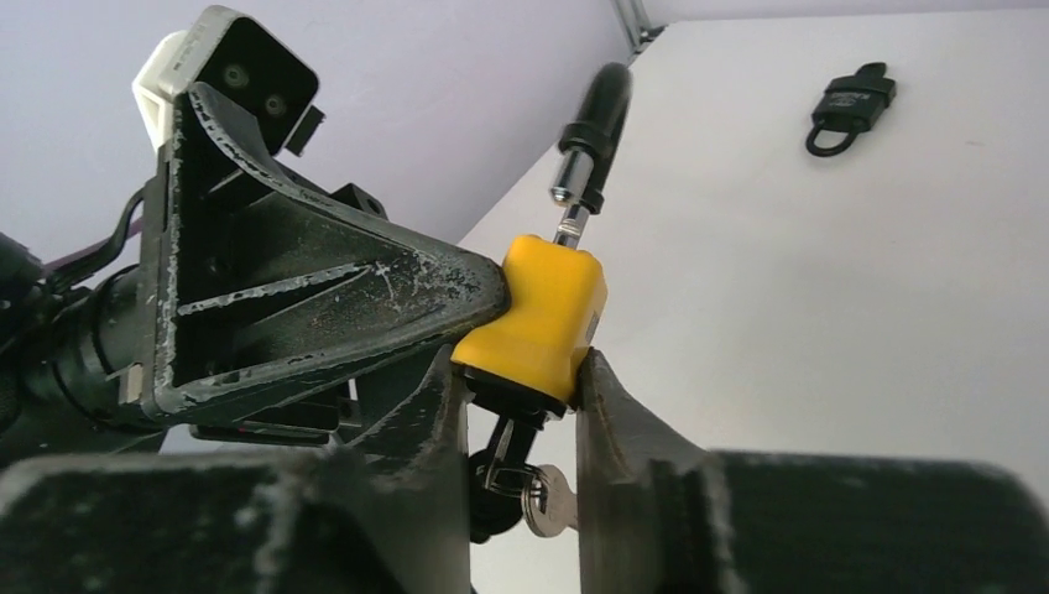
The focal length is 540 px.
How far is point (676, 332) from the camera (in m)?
0.454
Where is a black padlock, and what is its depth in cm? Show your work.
Location: (861, 93)
Opposite edges: (812, 154), (883, 63)
Span in pixels = √((883 − 812)² + (154 − 63)²) = 115 px
Physical span ≈ 11.3 cm
Distance = focal length × physical span ÷ span in pixels = 540 × 11.3 ÷ 115 = 53.1 cm
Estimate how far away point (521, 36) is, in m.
0.732
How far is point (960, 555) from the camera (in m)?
0.030
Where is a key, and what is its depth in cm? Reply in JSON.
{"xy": [548, 500], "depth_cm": 12.7}
